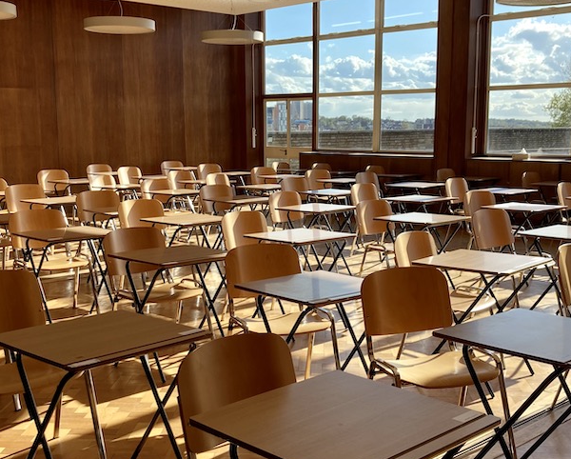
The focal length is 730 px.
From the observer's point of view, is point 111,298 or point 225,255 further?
point 111,298

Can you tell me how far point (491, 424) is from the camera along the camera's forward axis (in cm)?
209

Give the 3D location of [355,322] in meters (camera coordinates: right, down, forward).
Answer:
(0.58, 0.77, 6.10)

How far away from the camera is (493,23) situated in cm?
1253

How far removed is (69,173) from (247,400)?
42.0ft

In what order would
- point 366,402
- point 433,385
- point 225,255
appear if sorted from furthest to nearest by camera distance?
1. point 225,255
2. point 433,385
3. point 366,402

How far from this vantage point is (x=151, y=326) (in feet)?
10.3

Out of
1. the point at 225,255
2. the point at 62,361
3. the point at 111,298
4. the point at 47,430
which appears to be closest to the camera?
the point at 62,361

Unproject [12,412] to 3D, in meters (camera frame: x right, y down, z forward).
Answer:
(-1.55, 1.04, 4.18)

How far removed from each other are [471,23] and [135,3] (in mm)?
6833

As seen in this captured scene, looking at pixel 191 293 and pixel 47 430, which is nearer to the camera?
pixel 47 430

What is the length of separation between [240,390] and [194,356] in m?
0.21

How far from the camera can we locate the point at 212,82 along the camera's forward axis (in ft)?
54.3

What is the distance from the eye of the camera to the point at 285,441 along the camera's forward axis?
1932 millimetres

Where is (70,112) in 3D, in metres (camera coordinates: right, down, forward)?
(-4.16, -2.26, 14.30)

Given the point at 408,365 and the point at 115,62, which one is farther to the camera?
the point at 115,62

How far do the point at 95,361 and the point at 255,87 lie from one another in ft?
48.0

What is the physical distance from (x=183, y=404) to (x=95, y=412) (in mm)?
1443

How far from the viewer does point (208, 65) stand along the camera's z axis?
16.4 meters

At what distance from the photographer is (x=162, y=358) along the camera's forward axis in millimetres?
5154

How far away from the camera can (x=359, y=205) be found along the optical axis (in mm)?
7169

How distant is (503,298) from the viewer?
22.5ft

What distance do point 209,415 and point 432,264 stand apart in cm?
255
